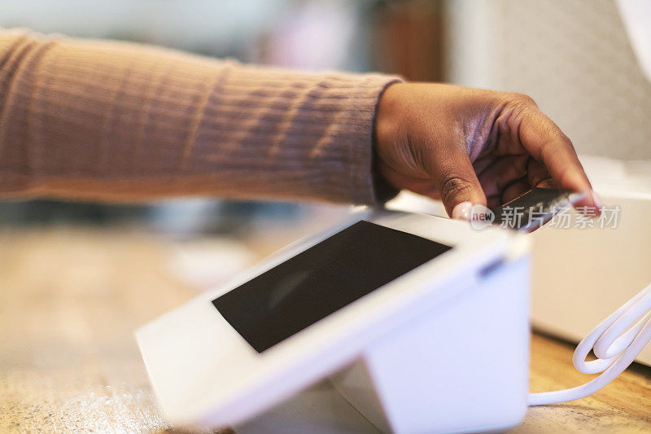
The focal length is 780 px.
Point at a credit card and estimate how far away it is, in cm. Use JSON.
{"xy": [534, 208], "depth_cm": 43.5}
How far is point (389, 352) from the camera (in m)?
0.399
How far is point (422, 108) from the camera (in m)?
0.576
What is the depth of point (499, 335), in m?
0.415
